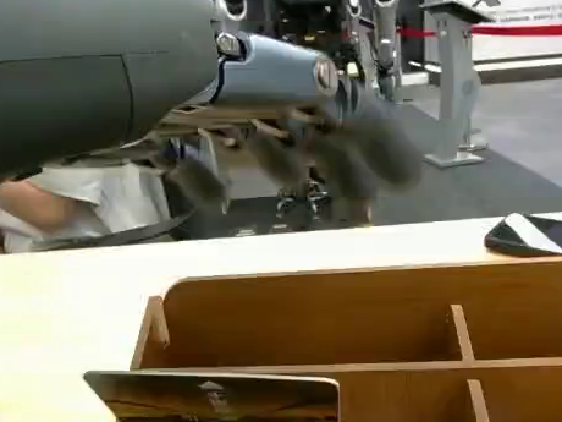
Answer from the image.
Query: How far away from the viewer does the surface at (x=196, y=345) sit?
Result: 18.7 centimetres
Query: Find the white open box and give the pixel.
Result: not in frame
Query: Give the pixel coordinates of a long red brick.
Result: no long red brick visible
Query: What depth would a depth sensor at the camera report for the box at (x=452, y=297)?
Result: 17.4 centimetres
